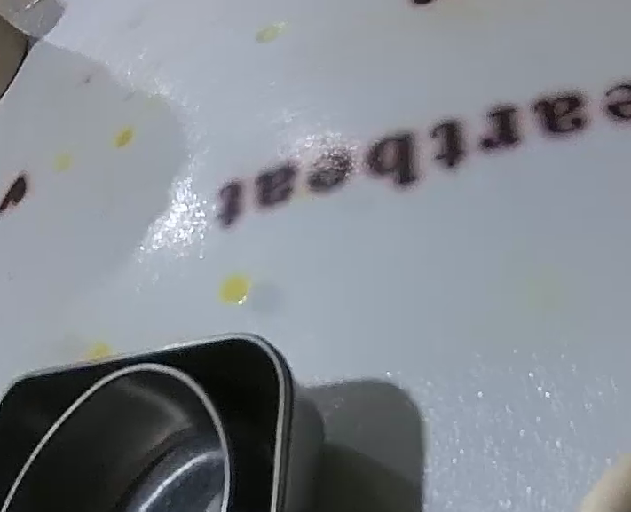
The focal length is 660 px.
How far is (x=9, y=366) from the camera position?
311 millimetres

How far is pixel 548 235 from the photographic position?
8.00 inches

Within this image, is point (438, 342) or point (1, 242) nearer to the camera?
point (438, 342)

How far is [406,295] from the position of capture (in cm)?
21.8

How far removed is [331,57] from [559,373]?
0.591ft

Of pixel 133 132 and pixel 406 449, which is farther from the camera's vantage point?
pixel 133 132

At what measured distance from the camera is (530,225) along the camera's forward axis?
208 mm

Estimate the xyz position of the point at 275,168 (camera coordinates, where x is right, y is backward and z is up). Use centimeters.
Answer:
(-1.6, -27.8, 3.7)

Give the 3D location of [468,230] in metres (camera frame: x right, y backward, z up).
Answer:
(0.051, -0.219, 0.009)

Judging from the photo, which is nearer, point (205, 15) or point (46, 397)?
point (46, 397)

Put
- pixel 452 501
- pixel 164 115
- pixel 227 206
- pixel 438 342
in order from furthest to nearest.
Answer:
pixel 164 115
pixel 227 206
pixel 438 342
pixel 452 501

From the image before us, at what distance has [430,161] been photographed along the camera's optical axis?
24.0 cm

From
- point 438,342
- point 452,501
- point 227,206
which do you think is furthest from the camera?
point 227,206

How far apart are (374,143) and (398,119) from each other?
1.4 cm

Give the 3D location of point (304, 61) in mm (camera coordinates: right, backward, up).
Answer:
(-4, -305, 92)

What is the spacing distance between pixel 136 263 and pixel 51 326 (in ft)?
0.19

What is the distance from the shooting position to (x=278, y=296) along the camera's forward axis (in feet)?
0.80

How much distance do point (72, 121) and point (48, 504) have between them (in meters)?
0.28

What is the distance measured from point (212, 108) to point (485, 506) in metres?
0.23

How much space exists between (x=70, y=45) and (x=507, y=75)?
34.5 cm

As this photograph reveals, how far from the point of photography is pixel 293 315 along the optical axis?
236 mm

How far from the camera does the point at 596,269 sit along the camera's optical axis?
0.19 metres

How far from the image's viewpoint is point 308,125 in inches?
11.07
